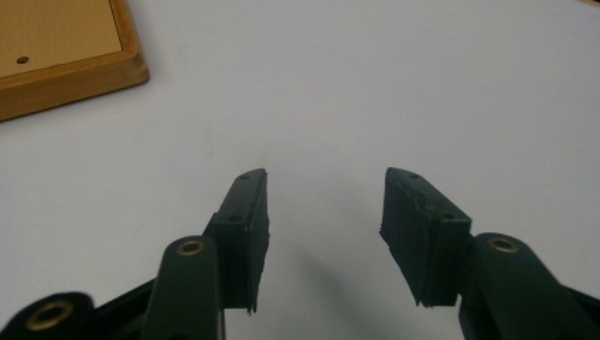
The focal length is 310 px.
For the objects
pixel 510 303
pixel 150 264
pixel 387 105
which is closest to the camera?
pixel 510 303

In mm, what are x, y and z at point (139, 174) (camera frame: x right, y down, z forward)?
(-82, 2, 157)

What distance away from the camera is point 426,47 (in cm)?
23.1

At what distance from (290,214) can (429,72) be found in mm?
147

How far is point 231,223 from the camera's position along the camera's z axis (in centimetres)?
7.1

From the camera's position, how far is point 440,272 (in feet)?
0.236

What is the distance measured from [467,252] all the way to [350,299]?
0.247ft

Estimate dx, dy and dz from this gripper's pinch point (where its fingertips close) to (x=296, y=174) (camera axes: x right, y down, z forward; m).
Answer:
(-0.010, -0.006, 0.051)

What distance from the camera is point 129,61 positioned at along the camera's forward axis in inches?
6.87

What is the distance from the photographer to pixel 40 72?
16.2 centimetres

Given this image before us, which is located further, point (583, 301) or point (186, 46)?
point (186, 46)

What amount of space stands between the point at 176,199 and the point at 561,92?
0.867ft

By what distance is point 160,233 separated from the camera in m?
0.141

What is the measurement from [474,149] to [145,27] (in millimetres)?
236

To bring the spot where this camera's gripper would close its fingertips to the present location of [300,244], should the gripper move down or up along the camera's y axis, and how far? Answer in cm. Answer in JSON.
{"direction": "down", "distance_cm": 2.6}

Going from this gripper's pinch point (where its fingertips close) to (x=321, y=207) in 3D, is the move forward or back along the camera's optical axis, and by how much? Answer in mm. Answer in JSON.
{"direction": "forward", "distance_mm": 42}

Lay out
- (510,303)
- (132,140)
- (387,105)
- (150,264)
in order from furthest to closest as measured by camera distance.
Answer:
(387,105)
(132,140)
(150,264)
(510,303)

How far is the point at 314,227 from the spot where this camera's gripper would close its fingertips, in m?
0.040

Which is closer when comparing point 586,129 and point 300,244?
point 300,244

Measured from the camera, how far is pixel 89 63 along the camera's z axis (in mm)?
168

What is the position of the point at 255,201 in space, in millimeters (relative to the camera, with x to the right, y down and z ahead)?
(-12, 8, 83)

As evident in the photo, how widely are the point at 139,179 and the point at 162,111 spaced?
0.046m

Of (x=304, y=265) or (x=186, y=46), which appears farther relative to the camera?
(x=186, y=46)

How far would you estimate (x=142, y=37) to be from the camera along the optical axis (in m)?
0.214

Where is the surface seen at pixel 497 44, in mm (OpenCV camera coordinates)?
(157, -100, 241)

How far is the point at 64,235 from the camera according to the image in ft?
0.452
